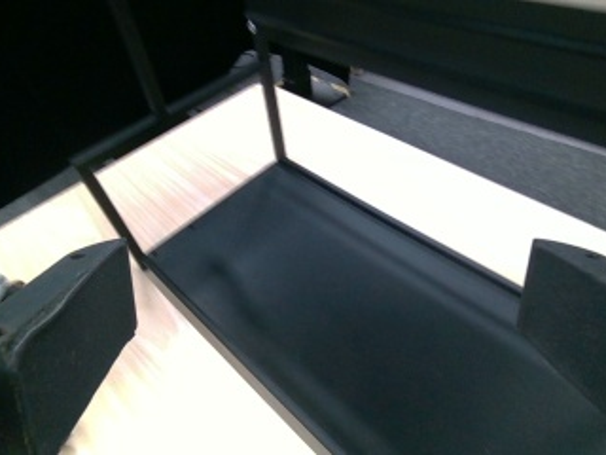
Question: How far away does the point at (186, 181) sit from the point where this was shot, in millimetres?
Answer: That's 478 millimetres.

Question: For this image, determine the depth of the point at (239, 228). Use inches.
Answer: Looks like 16.1 inches.

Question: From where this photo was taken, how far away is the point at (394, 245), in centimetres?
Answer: Estimated at 37.9 centimetres.

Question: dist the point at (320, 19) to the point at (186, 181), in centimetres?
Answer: My estimate is 25.4 centimetres.

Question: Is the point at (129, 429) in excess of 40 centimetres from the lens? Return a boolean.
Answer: false

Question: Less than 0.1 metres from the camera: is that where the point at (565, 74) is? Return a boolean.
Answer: false

